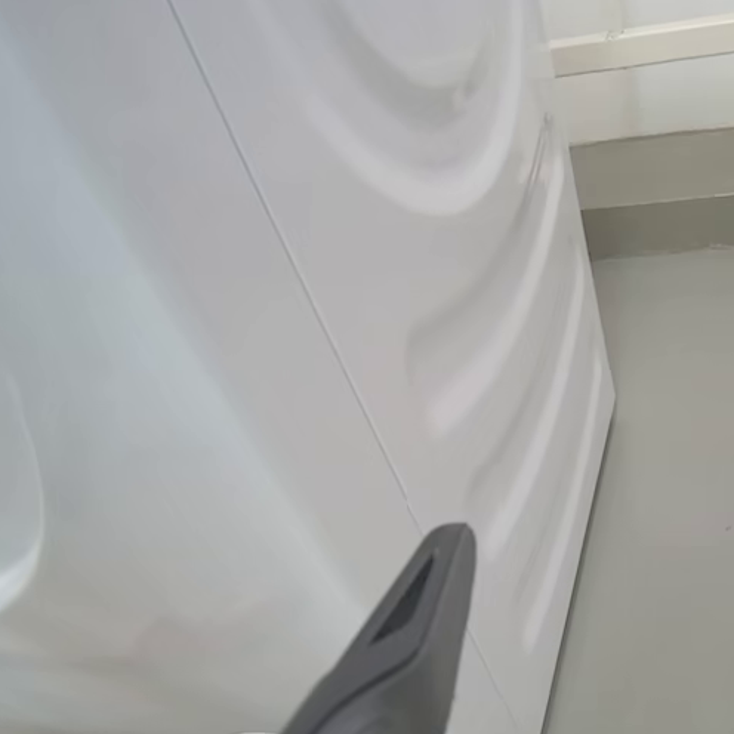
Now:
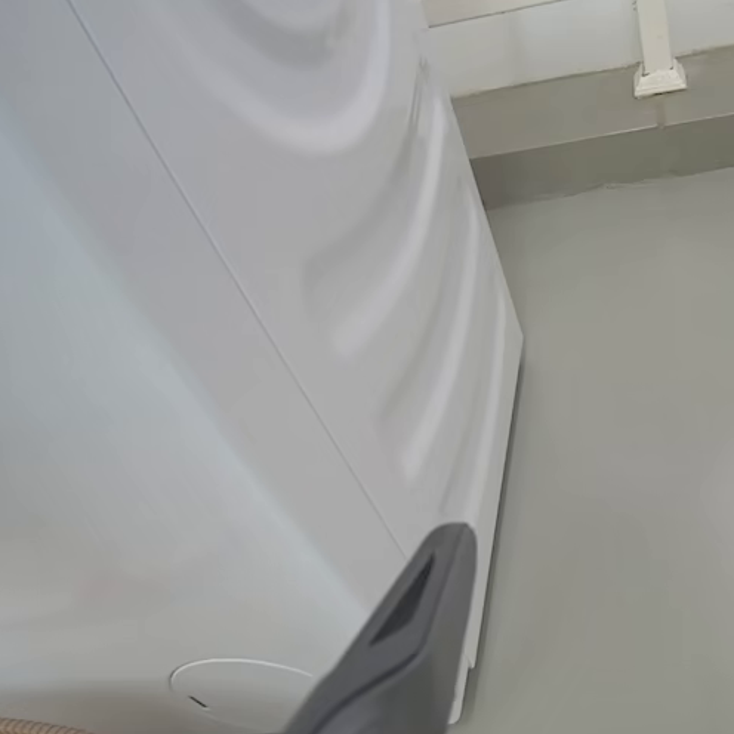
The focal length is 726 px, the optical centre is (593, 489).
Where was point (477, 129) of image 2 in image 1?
[587, 181]
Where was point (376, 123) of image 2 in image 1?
[496, 182]
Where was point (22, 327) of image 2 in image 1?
[105, 395]
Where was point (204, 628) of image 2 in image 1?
[260, 701]
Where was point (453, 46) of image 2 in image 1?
[569, 98]
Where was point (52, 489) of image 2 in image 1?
[120, 553]
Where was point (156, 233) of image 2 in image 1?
[258, 304]
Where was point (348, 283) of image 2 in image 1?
[451, 351]
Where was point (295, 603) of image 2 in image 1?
hidden
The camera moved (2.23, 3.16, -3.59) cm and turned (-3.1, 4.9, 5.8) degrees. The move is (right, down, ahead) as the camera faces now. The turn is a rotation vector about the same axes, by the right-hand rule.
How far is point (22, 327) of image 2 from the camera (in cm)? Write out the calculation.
Match in image 1: (105, 395)
Lens distortion: too large to triangulate
Depth ≈ 24.9 cm
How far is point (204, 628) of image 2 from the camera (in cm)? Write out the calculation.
Match in image 1: (260, 701)
Lens distortion: small
With the camera's turn undone = (260, 701) rotated by (3.1, -4.9, -5.8) degrees = (210, 704)
Shift in y = 704 − 628 = 76 px
Pixels from centre = 704 − 489 = 215 px
Depth = (focal length × move down − pixels from centre × move ahead) / shift = (726 × 3.16 − 215 × (-3.59)) / 76 = (2294.16 − (-771.85)) / 76 = 3066.01 / 76 = 40.3 cm
